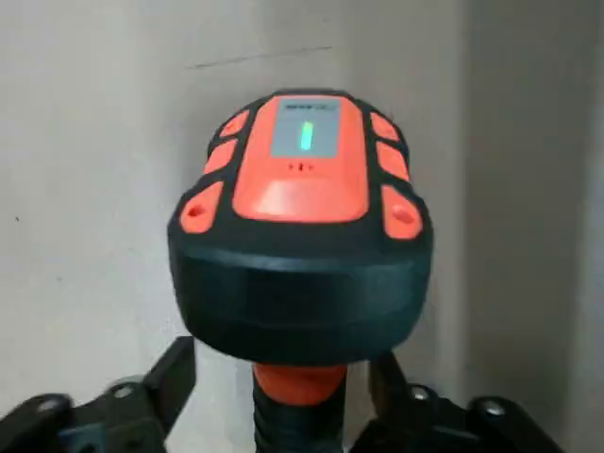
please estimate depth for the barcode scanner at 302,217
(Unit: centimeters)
8.6 cm
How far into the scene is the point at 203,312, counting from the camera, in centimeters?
8.4 cm
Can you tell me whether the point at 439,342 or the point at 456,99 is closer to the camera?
The point at 456,99
